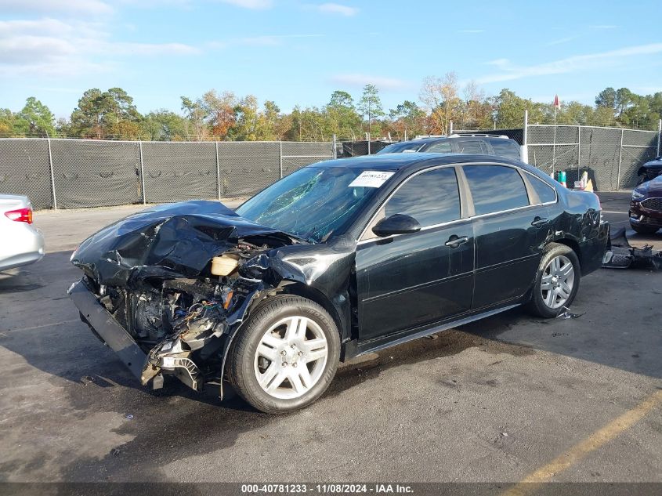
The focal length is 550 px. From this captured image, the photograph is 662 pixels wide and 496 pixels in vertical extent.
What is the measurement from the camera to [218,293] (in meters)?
3.79

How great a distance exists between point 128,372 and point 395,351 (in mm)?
2194

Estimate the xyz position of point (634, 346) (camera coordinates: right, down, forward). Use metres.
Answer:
(2.61, 0.85, 4.70)

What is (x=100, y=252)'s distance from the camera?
4074 mm

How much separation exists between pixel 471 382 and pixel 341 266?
52.0 inches

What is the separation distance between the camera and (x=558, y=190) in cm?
548

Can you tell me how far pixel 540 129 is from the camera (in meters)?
18.3

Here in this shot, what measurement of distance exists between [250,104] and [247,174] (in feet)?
93.9

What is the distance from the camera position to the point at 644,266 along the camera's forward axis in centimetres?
752

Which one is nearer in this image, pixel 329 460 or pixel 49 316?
pixel 329 460

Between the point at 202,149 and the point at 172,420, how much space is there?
17.5m

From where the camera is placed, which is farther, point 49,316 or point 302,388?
point 49,316

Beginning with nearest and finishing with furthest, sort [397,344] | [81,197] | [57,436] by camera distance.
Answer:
[57,436] < [397,344] < [81,197]

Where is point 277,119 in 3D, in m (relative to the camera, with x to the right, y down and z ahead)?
(-5.39, -13.00, 55.41)

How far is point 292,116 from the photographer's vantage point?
56.6 m

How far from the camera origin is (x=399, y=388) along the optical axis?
3.97 m

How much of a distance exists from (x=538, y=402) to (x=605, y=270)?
459 cm

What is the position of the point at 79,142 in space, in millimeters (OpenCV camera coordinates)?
(-7903, -3324, 17203)

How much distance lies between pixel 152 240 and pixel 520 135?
16620 millimetres

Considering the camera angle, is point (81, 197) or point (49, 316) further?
point (81, 197)

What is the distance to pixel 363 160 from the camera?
4.93m

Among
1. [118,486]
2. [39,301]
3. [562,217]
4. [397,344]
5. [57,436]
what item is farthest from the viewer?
[39,301]

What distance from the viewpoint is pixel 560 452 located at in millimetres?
3086
